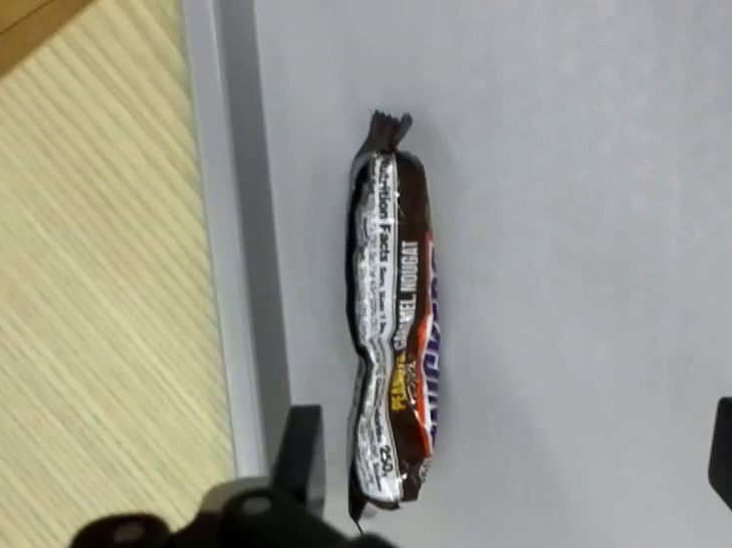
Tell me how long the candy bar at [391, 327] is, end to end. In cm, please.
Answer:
12.9 centimetres
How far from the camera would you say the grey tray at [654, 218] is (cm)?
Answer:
25.2 centimetres
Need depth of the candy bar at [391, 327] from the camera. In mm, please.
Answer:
233 millimetres
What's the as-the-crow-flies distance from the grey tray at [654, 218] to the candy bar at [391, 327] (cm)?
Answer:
10.1 centimetres
